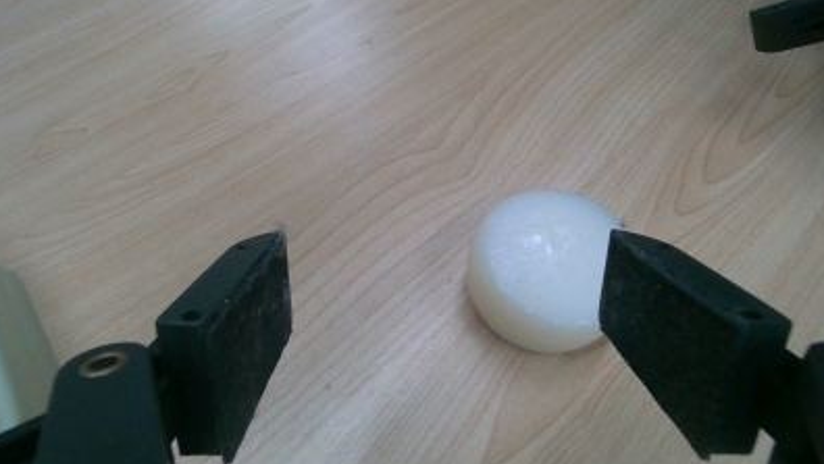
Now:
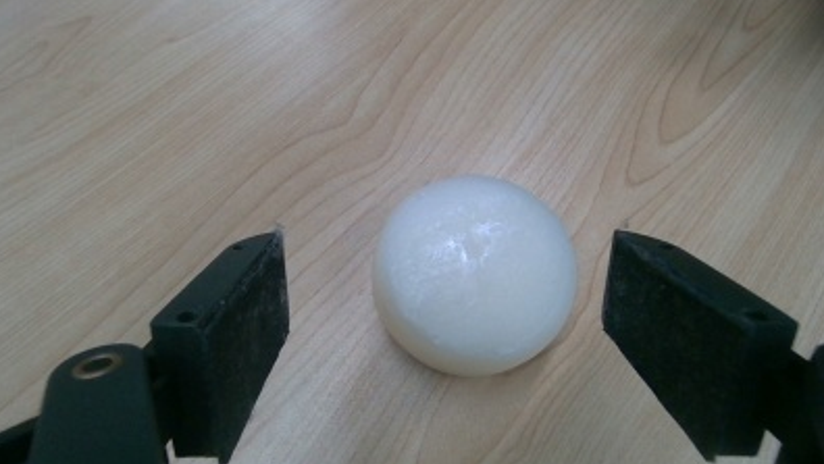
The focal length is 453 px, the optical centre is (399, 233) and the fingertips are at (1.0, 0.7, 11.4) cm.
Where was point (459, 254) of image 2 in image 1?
[544, 246]
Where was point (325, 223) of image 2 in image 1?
[421, 224]
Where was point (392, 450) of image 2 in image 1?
[475, 409]
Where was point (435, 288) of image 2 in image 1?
[526, 270]
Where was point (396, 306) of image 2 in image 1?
[493, 283]
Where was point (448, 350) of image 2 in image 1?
[531, 324]
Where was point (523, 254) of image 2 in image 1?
[596, 250]
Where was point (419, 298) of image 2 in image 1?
[513, 277]
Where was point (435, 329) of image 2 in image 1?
[526, 301]
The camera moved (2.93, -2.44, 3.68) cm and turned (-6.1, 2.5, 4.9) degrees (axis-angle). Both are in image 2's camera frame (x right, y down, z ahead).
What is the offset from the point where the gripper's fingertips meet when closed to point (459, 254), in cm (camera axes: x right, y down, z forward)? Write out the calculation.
In image 1: (544, 246)
Lens distortion: small
Without the rotation = (544, 246) rotated by (6.1, -2.5, -4.9) degrees = (522, 186)
Parallax in y = 186 − 254 = -68 px
Pixels from centre = 186 − 233 = -47 px
Depth = (focal length × move down − pixels from centre × move ahead) / parallax = (453 × (-2.44) − (-47) × 3.68) / (-68) = (-1105.32 − (-172.96)) / (-68) = -932.36 / (-68) = 13.7 cm
Right of the camera = (x − centre x) × depth / focal length = (459 − 399) × 13.7 / 453 = 1.8 cm
Down from the camera = (y − centre y) × depth / focal length = (254 − 233) × 13.7 / 453 = 0.6 cm
From the fingertips = (right, down, depth) − fingertips = (1.8, 0.6, 13.7) − (1.0, 0.7, 11.4) = (0.8, -0.1, 2.3) cm
Is that point where the fingertips would close? no
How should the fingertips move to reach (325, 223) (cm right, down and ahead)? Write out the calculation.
In image 1: (421, 224)
Lens distortion: small
Without the rotation = (421, 224) rotated by (6.1, -2.5, -4.9) degrees = (398, 175)
Parallax in x = 398 − 325 = 73 px
Pixels from centre = 398 − 399 = -1 px
Depth = (focal length × move right − pixels from centre × move ahead) / parallax = (453 × 2.93 − (-1) × 3.68) / 73 = (1327.29 − (-3.68)) / 73 = 1330.97 / 73 = 18.2 cm
Right of the camera = (x − centre x) × depth / focal length = (325 − 399) × 18.2 / 453 = -3.0 cm
Down from the camera = (y − centre y) × depth / focal length = (223 − 233) × 18.2 / 453 = -0.4 cm
From the fingertips = (right, down, depth) − fingertips = (-3.0, -0.4, 18.2) − (1.0, 0.7, 11.4) = (-4.0, -1.1, 6.8) cm
Is that point where the fingertips would close? no
